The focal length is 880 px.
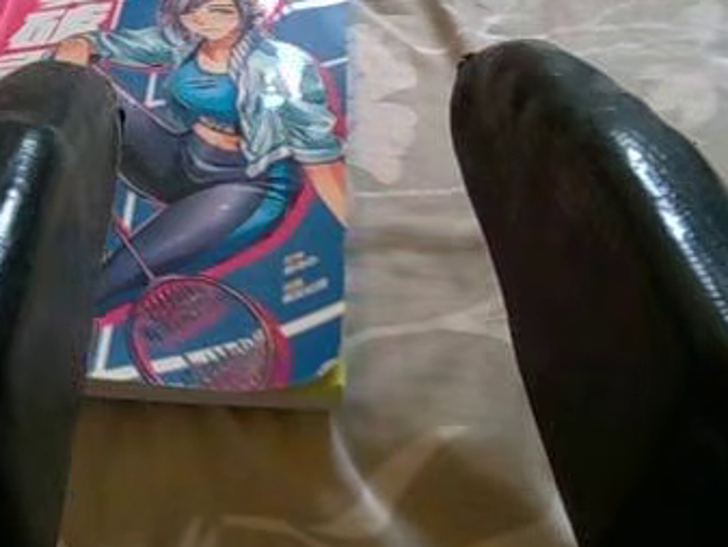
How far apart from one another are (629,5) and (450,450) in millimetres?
237

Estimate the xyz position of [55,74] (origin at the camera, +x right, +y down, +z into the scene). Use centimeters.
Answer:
(-3.0, -1.9, 8.1)

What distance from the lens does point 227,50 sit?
34.1 centimetres

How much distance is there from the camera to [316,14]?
361 mm

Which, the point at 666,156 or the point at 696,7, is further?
the point at 696,7

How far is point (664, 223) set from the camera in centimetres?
6.6

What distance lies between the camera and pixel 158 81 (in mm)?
327

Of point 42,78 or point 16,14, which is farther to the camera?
point 16,14

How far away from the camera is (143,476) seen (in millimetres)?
271

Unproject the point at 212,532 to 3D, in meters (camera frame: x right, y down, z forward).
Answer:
(-0.047, 0.079, 0.274)

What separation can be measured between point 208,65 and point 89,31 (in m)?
0.05

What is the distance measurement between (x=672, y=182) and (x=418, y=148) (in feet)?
0.89

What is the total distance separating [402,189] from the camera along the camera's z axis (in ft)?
1.06

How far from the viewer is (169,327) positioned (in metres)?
0.27

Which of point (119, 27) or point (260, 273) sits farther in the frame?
point (119, 27)

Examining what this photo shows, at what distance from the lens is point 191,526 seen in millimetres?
273

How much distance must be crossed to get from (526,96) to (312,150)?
23.7cm
